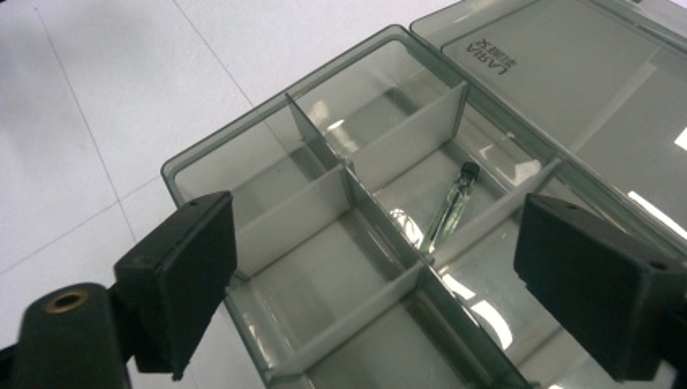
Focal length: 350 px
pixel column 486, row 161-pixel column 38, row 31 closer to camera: pixel column 486, row 161
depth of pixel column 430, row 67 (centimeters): 17.1
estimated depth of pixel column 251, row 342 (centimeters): 15.1
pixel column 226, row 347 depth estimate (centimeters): 15.4
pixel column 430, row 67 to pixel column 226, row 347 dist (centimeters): 16.1
